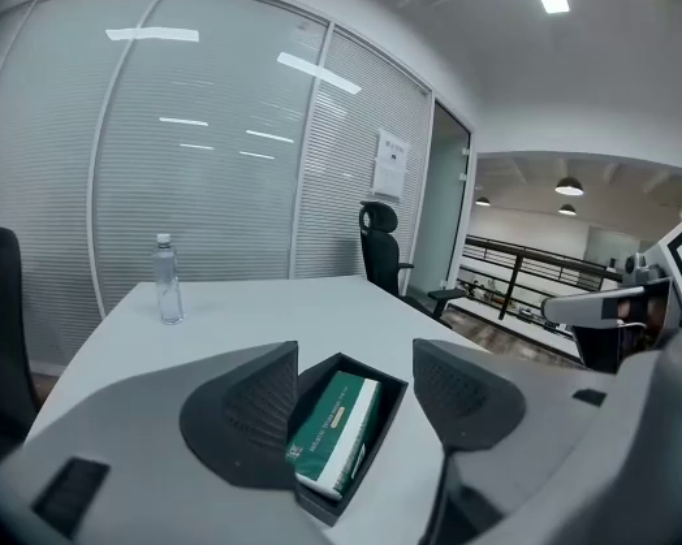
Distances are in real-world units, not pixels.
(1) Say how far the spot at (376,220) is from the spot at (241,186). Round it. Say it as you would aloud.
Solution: Seventy-three centimetres.
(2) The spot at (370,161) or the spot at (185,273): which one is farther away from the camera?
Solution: The spot at (370,161).
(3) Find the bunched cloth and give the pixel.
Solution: Not found.
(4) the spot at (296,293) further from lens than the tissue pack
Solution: Yes.
